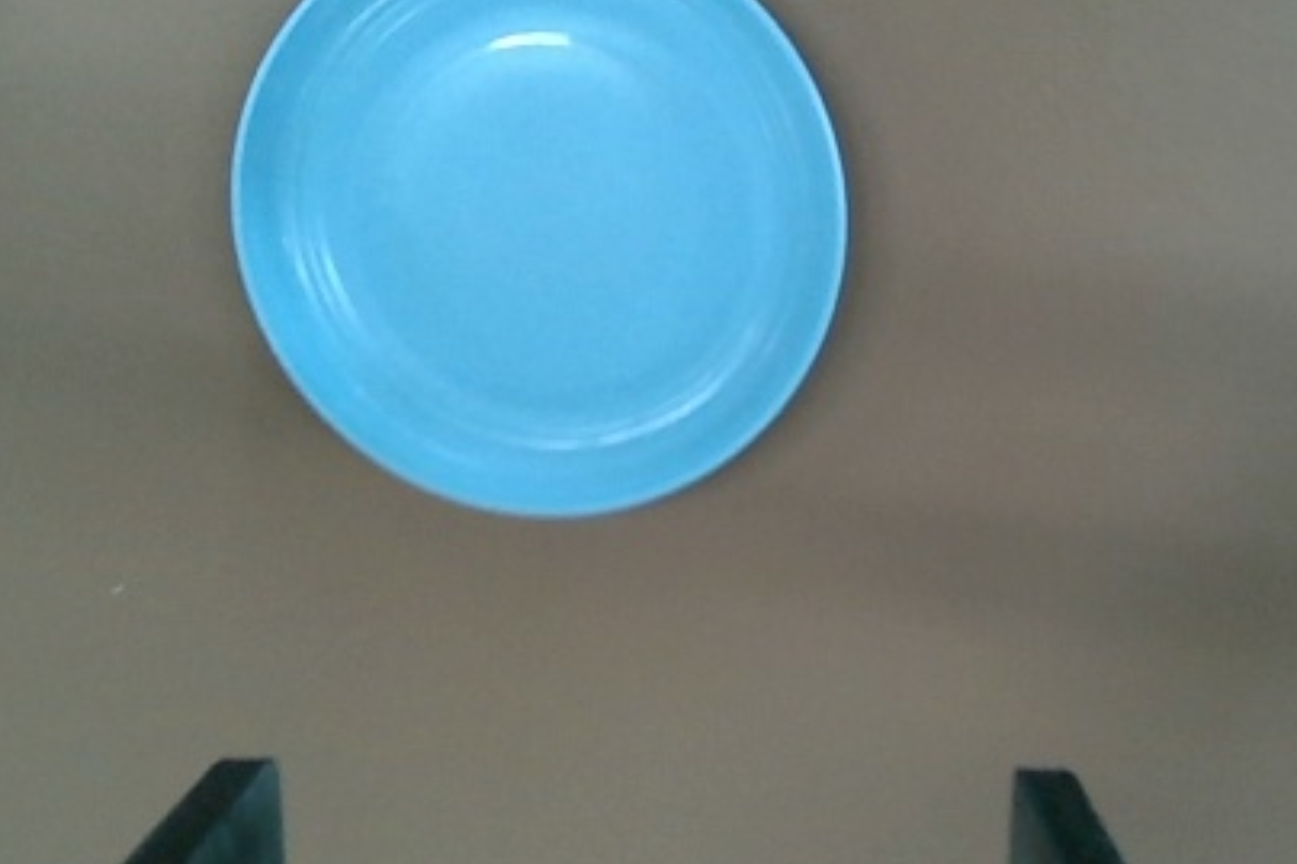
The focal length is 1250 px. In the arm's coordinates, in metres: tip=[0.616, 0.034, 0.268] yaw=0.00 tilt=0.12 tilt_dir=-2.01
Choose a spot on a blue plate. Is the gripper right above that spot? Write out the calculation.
Blue plate: at (544, 207)
Where the gripper would land: (739, 348)
Gap right in the picture ≈ -0.066 m
Gap up in the picture ≈ 0.048 m
Picture right, in the arm's axes = (cos(yaw), sin(yaw)) = (cos(0.00), sin(0.00)) = (1.000, 0.000)
Picture up, in the arm's axes = (-sin(yaw), cos(yaw)) = (0.000, 1.000)
Move = gap right * picture right + gap up * picture up = -0.066 * (1.000, 0.000) + 0.048 * (0.000, 1.000) = (-0.066, 0.048) m
Target = tip + move = (0.616, 0.034) + (-0.066, 0.048) = (0.550, 0.082) m
Length of the move = sqrt((-0.066)^2 + 0.048^2) = 0.082 m
Lined up (within 0.02 m)? 0.082 >= 0.02, so no
